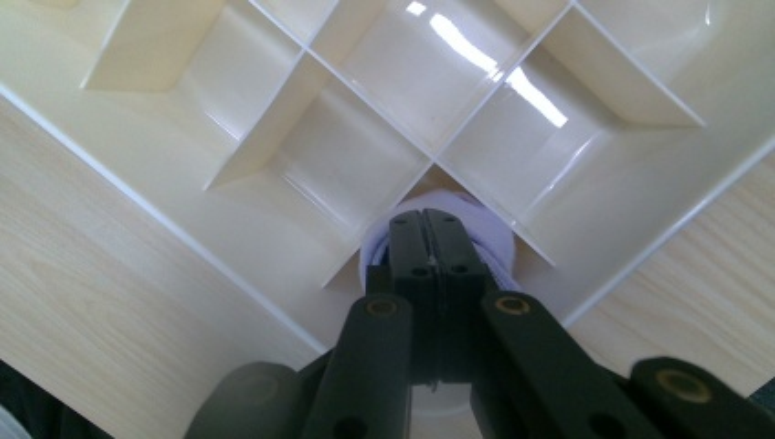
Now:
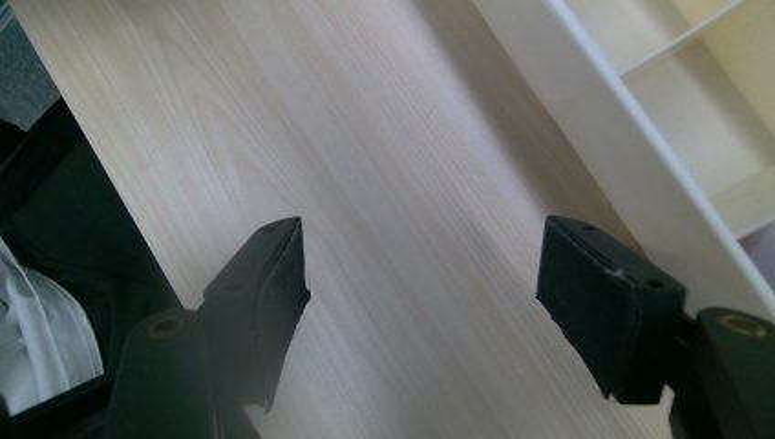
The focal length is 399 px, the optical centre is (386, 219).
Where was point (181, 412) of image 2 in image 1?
on the gripper
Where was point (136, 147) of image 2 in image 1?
out of view
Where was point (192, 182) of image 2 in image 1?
[0, 291]
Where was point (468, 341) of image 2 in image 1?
[265, 352]
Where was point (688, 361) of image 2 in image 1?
on the gripper
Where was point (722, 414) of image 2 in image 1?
on the gripper
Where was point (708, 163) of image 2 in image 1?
[382, 171]
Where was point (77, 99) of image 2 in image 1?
out of view
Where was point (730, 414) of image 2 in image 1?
on the gripper
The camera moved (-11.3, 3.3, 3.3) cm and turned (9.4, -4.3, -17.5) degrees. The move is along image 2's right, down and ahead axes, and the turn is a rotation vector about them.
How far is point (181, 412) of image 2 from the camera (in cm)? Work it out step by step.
Match in image 1: it moves with the camera, so can't triangulate
Depth by eye ≈ 5.0 cm
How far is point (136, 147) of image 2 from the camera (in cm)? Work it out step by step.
Match in image 1: out of view, so can't triangulate
Depth by eye ≈ 21.5 cm
